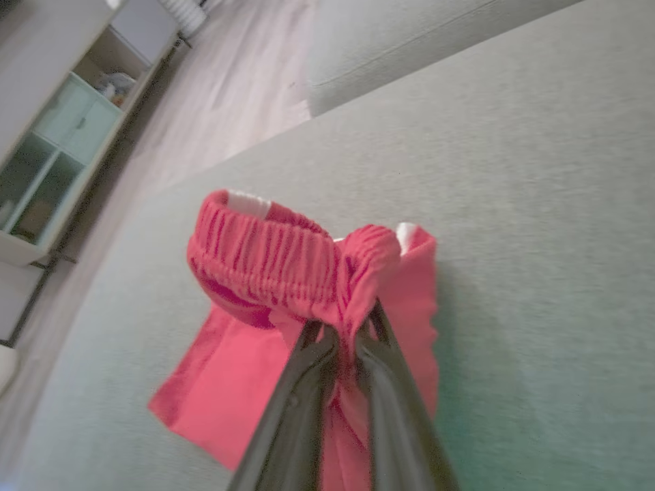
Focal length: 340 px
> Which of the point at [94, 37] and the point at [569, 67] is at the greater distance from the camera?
the point at [94, 37]
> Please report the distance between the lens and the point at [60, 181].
1972 mm
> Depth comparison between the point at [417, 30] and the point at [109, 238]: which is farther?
the point at [109, 238]
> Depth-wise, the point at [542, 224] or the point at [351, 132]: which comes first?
the point at [542, 224]
